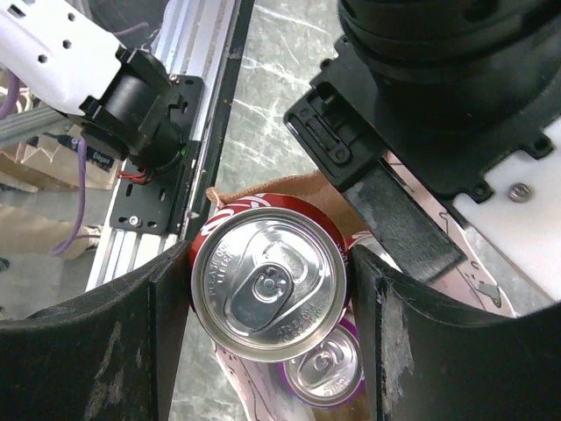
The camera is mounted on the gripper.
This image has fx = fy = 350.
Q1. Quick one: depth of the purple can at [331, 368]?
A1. 230 millimeters

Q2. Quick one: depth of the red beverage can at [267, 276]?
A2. 123 millimeters

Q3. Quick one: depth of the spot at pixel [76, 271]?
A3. 1150 millimeters

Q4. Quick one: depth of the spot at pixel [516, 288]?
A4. 340 millimeters

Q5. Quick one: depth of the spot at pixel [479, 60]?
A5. 76 millimeters

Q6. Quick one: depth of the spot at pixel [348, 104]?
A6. 147 millimeters

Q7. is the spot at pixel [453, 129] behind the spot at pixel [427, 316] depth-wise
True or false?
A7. true

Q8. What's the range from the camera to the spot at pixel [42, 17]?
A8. 224 millimeters

